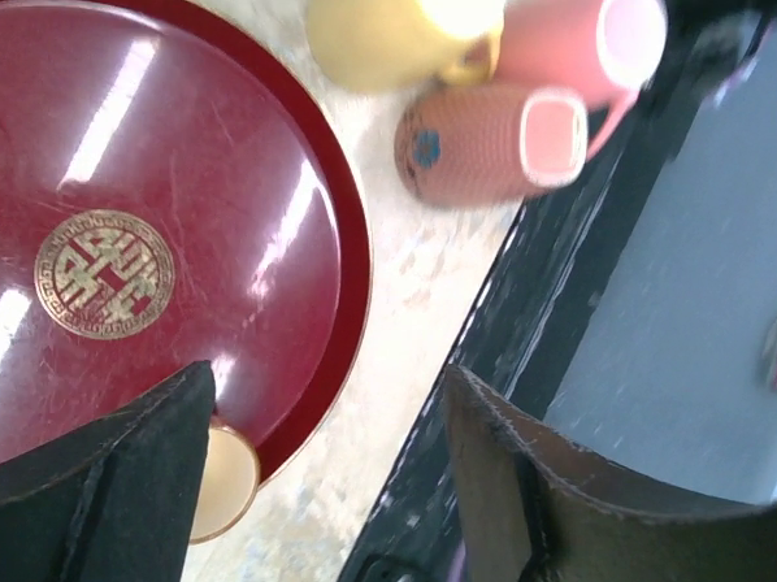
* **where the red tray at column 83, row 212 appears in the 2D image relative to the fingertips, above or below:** above
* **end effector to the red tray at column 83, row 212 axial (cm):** 14.4
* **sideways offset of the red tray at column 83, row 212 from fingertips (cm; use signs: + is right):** -13.7
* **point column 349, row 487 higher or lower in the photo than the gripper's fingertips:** lower
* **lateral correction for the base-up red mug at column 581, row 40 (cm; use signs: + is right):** 13.6
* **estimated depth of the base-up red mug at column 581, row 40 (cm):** 31.6
